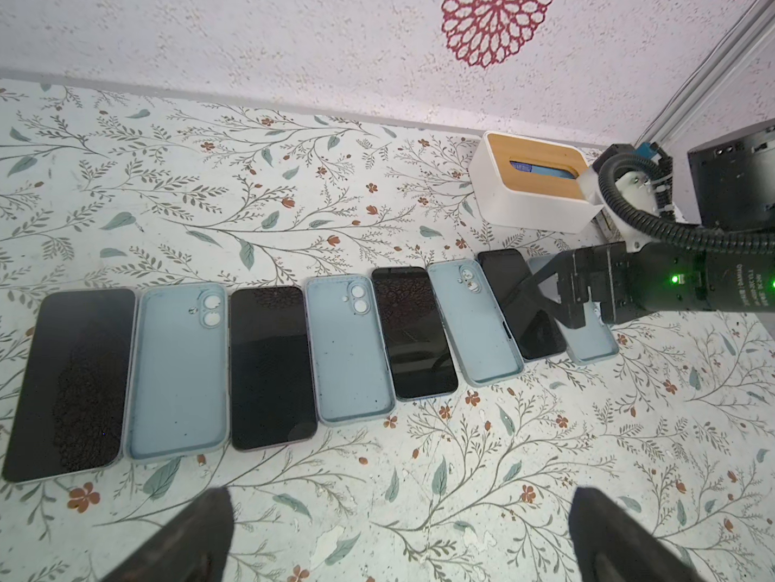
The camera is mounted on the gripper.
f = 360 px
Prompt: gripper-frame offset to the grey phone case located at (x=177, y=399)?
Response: 194 millimetres to the left / 122 millimetres down / 178 millimetres forward

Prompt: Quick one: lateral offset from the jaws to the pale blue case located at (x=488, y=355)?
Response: 91 millimetres to the right

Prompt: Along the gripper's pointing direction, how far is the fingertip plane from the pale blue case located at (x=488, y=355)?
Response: 278 millimetres

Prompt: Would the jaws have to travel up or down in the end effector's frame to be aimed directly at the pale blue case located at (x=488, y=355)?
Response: down

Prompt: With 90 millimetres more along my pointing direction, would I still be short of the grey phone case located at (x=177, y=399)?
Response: yes

